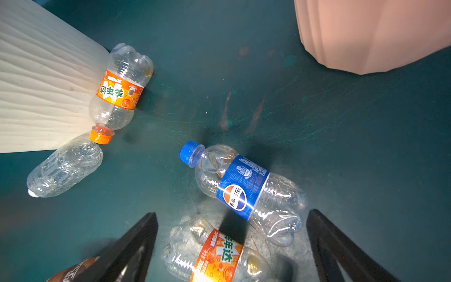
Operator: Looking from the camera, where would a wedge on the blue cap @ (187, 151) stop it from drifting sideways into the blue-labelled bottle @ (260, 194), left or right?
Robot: right
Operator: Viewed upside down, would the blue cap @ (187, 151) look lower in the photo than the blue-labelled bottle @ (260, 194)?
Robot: yes
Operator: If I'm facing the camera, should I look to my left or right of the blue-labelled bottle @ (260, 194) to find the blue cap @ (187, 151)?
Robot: right
